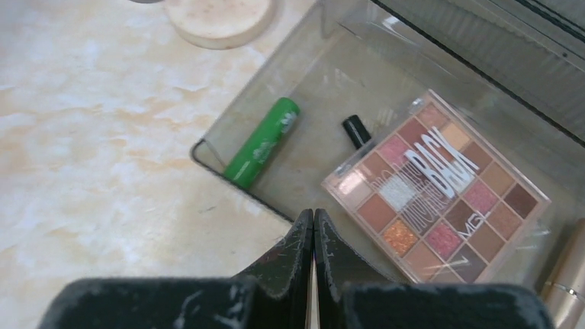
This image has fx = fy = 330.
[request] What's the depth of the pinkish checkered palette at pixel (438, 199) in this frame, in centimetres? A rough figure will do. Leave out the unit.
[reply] 20
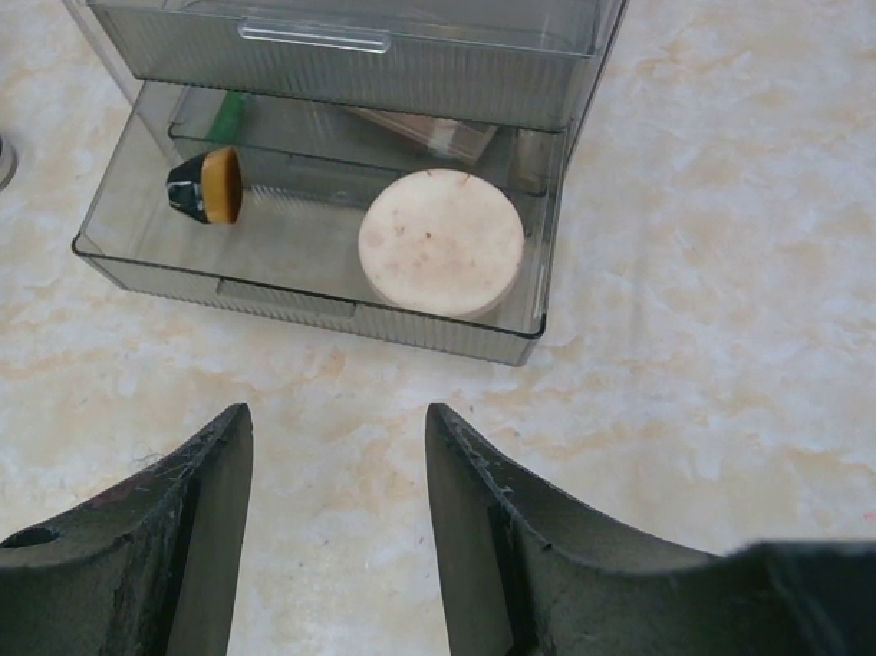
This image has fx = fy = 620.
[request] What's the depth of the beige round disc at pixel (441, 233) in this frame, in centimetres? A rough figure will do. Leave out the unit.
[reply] 33
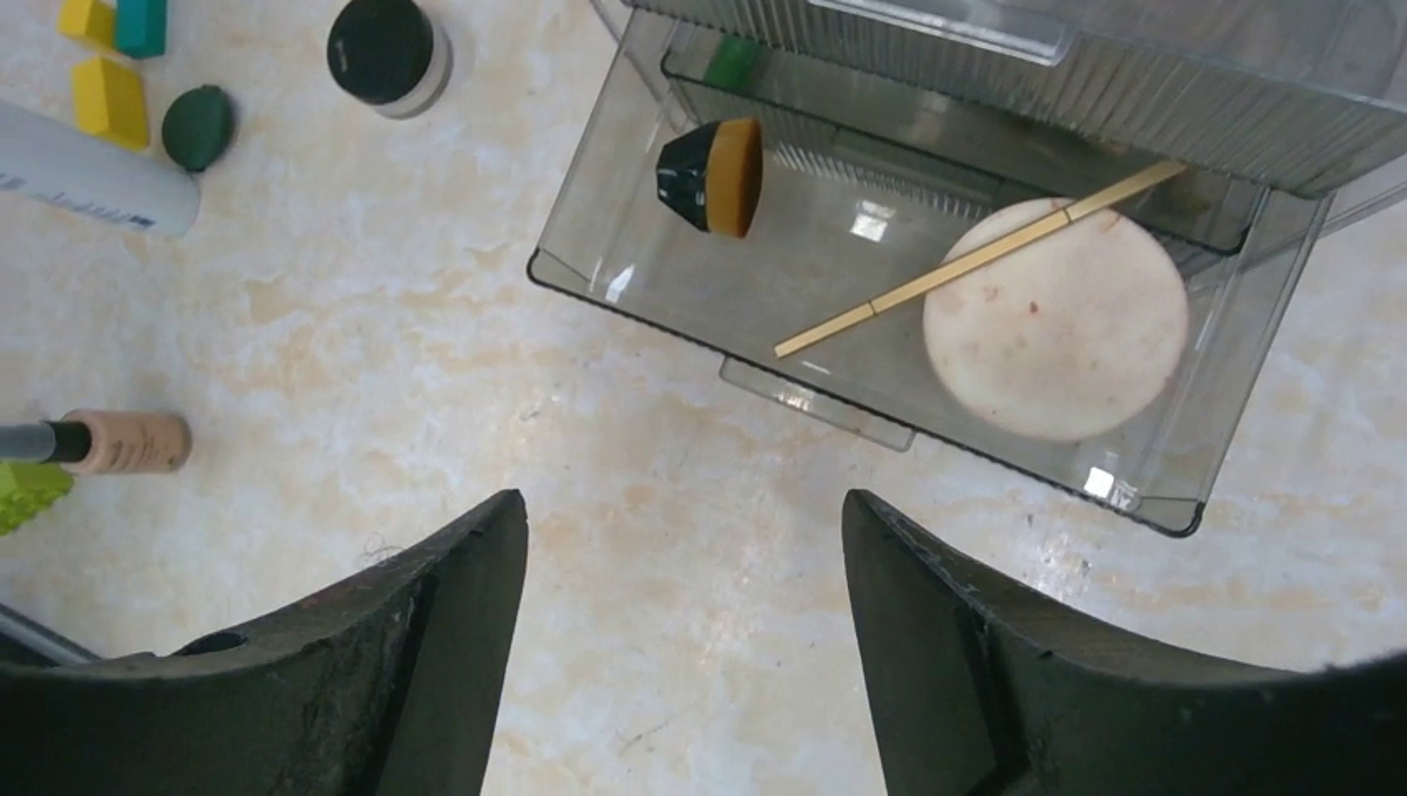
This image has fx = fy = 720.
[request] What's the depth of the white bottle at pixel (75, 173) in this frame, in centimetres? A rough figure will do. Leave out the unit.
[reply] 38
